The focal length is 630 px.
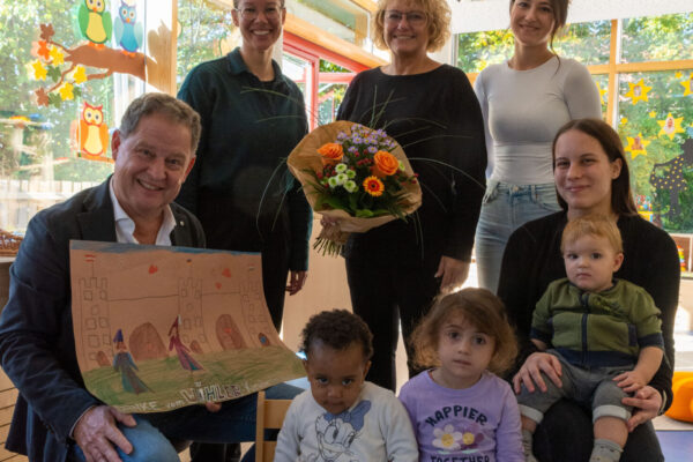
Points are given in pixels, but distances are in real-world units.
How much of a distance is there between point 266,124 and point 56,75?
1451 mm

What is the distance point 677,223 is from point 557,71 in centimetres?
575

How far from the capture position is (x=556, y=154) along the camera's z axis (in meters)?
2.03

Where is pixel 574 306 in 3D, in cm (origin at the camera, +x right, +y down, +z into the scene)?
(67, 22, 186)

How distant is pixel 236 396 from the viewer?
5.32 feet

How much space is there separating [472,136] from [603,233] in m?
0.62

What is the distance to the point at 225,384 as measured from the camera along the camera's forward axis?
5.35 feet

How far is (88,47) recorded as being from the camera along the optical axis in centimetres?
330

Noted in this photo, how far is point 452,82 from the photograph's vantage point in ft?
7.40

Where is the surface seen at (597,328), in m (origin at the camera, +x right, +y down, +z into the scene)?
(0.71, 0.28, 1.79)

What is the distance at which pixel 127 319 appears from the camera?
154cm

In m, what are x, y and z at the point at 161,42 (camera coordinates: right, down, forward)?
(-1.09, -1.11, 3.71)

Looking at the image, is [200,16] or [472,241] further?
[200,16]

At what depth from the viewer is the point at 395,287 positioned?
224 cm

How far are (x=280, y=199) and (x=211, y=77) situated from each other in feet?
1.68

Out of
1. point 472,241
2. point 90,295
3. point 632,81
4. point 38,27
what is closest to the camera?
point 90,295

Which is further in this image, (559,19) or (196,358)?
(559,19)

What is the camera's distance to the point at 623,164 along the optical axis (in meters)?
2.02

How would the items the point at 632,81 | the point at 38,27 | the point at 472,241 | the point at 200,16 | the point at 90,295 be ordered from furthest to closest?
the point at 632,81, the point at 200,16, the point at 38,27, the point at 472,241, the point at 90,295

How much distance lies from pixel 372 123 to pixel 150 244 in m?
0.92

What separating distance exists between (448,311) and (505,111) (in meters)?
1.23

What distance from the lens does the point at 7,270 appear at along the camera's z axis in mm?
2170

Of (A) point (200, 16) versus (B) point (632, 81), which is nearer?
(A) point (200, 16)
